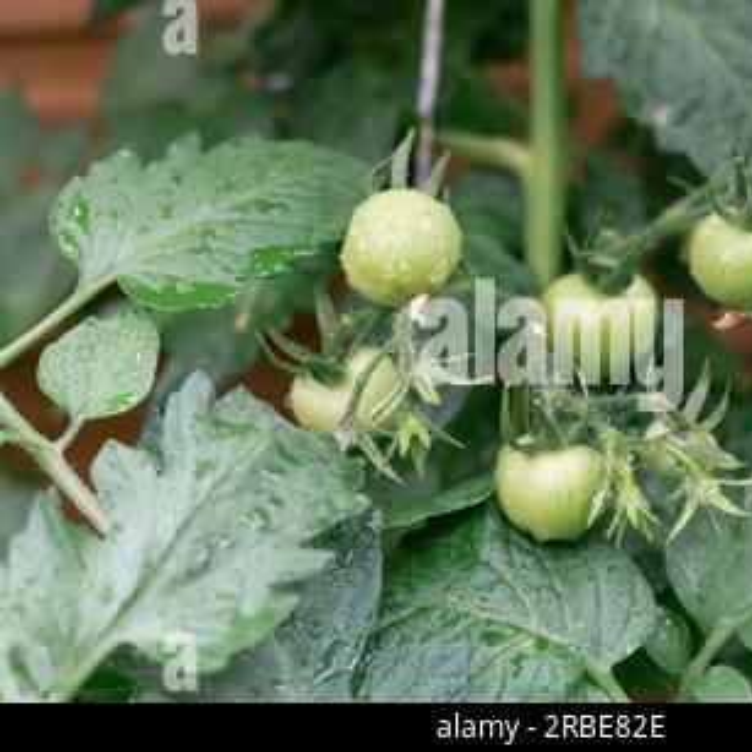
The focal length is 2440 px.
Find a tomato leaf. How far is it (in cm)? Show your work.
Position in the image: (204, 219)
Edges: (57, 243), (363, 189)
Span in the image = sqrt((363 - 57)^2 + (243 - 189)^2) = 311 px
True span: about 8.1 cm
Depth = focal length * true span / span in the image = 2440 * 8.1 / 311 = 63.5 cm
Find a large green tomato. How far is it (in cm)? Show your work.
Position in the image: (400, 248)
Edges: (349, 282), (449, 211)
Span in the image = sqrt((449 - 349)^2 + (282 - 211)^2) = 123 px
True span: about 3.1 cm
Depth = focal length * true span / span in the image = 2440 * 3.1 / 123 = 61.5 cm
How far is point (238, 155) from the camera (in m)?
0.646
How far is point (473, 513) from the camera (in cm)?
63.3
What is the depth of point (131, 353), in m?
0.618
